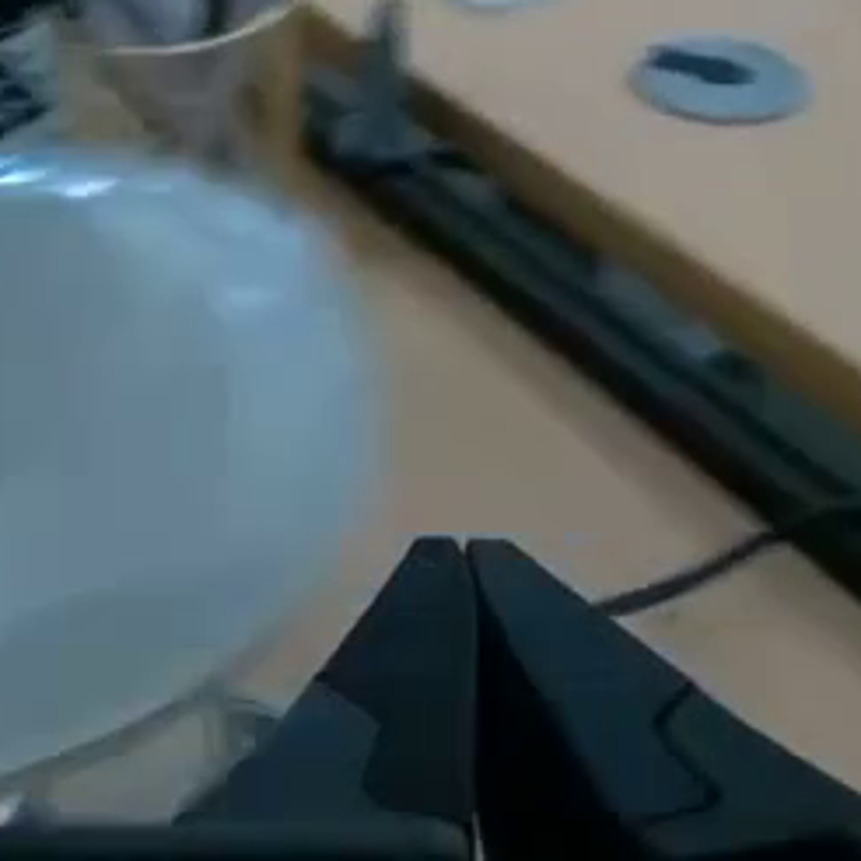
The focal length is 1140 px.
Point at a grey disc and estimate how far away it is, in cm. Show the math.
Pixel: (708, 78)
Opposite edges: (631, 78), (806, 78)
Apparent span = 806 - 631 = 175 px
Actual span: about 7.7 cm
Distance = focal length * actual span / apparent span = 1140 * 7.7 / 175 = 50.2 cm
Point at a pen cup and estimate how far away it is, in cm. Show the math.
Pixel: (194, 99)
Opposite edges: (59, 38), (300, 97)
Apparent span = sqrt((300 - 59)^2 + (97 - 38)^2) = 248 px
Actual span: about 7.8 cm
Distance = focal length * actual span / apparent span = 1140 * 7.8 / 248 = 35.9 cm
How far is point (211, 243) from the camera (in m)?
0.154
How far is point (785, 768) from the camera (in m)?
0.064
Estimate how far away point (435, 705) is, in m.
0.071
